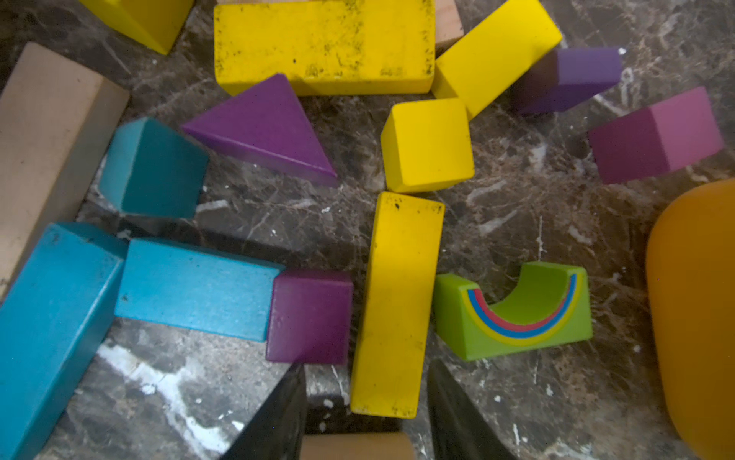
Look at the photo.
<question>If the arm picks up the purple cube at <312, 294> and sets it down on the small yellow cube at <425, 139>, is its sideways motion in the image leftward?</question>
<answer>no</answer>
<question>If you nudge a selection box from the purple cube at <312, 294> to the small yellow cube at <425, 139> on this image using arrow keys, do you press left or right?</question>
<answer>right</answer>
